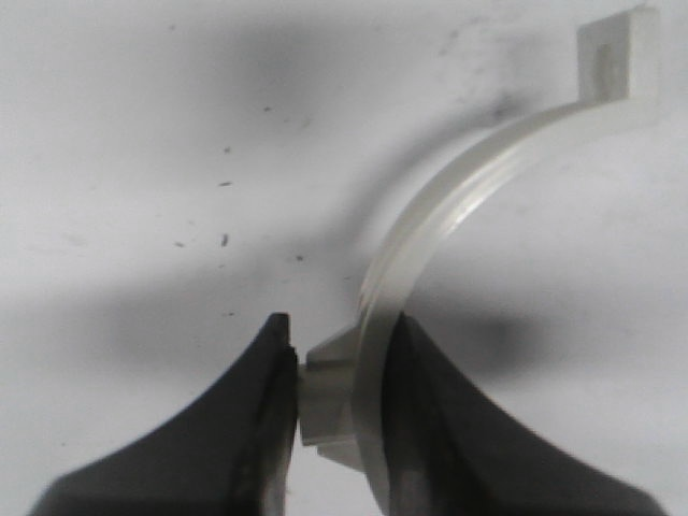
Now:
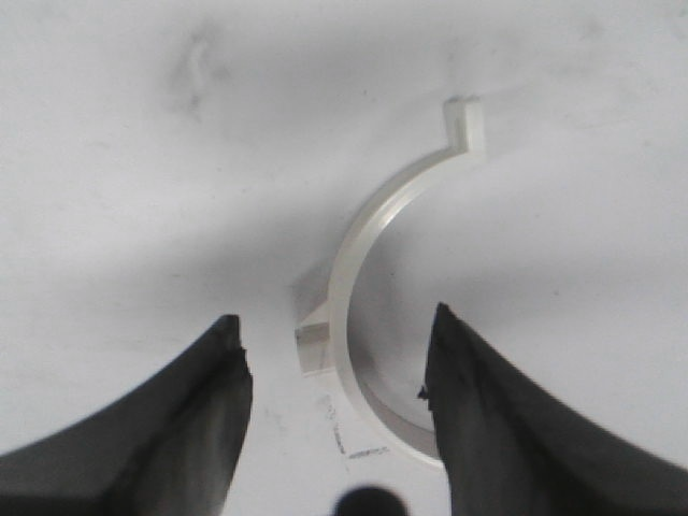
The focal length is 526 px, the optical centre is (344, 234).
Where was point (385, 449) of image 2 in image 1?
out of view
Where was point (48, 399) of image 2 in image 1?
[624, 248]
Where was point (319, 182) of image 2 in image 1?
out of view
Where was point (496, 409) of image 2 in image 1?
on the gripper
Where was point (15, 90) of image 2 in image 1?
out of view
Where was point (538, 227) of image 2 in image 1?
out of view
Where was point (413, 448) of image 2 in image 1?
out of view
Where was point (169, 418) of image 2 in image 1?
on the gripper
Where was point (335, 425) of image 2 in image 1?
out of view
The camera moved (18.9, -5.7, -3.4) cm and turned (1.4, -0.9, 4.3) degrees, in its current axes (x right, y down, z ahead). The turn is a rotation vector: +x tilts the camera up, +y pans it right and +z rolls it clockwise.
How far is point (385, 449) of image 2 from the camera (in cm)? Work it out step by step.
Same point in image 1: out of view, so can't triangulate
Depth by eye ≈ 20.4 cm
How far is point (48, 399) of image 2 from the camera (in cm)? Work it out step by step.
Same point in image 1: (624, 248)
Lens distortion: small
Without the rotation = (624, 248) rotated by (-1.4, 0.9, -4.3) degrees = (636, 239)
Shift in x = 636 - 48 = 588 px
Pixels from centre = 636 - 344 = 292 px
Depth = (focal length * move right - pixels from centre * move ahead) / shift = (526 * 18.9 - 292 * (-3.4)) / 588 = (9941.4 - (-992.8)) / 588 = 10934.2 / 588 = 18.6 cm
